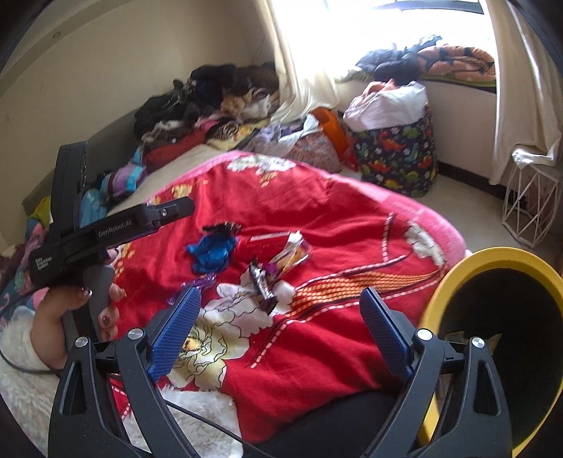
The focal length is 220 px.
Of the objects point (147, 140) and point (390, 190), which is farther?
point (147, 140)

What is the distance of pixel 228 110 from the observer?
58.81 inches

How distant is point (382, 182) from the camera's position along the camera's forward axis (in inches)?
45.48

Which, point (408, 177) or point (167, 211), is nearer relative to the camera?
point (167, 211)

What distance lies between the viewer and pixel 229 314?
0.725ft

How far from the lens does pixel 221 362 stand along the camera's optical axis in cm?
18.3

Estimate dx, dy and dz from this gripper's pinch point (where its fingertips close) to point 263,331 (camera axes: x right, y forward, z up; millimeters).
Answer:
(-19, 74, -66)

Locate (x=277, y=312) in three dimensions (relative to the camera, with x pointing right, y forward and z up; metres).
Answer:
(-0.003, 0.218, -0.086)

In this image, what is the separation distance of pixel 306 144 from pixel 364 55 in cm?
94.7

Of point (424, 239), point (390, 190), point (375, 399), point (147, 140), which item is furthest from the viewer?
point (147, 140)

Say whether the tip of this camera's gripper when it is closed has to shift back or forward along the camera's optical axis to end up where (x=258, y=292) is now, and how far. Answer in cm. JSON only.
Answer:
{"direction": "forward", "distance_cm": 9.1}

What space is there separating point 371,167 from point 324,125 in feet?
1.714

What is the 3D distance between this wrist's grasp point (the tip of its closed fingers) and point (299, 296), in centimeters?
10.1

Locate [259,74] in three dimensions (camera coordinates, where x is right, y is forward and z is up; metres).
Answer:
(-0.185, 1.525, 1.363)

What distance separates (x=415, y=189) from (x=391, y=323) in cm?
122.9

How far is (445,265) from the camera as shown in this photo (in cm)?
22.5

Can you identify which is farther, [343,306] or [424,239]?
[424,239]

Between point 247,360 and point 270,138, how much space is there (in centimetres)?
139.0

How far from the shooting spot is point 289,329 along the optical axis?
0.634 feet

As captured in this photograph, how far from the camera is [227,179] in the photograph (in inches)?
21.99

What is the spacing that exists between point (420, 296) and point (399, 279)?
3.3 centimetres

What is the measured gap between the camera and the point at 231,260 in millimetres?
306

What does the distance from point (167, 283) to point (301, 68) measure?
1766 millimetres

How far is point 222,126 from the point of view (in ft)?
5.096

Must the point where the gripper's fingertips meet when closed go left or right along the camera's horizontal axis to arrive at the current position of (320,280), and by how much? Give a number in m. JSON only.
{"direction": "right", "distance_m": 0.044}

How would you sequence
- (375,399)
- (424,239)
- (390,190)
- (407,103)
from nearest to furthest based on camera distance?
(375,399)
(424,239)
(407,103)
(390,190)

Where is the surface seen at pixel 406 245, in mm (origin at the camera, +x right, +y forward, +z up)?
(164, 247, -19)
